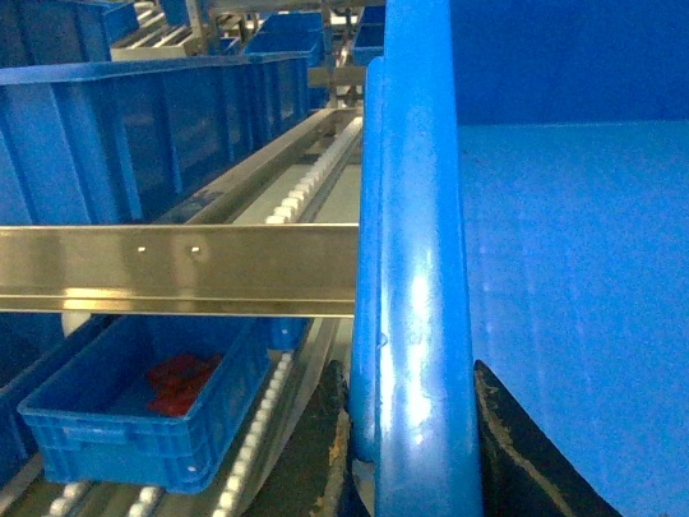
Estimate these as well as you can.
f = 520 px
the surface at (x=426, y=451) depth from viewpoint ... 73 mm.
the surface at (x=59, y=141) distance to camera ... 508 mm.
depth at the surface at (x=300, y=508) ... 64 mm.
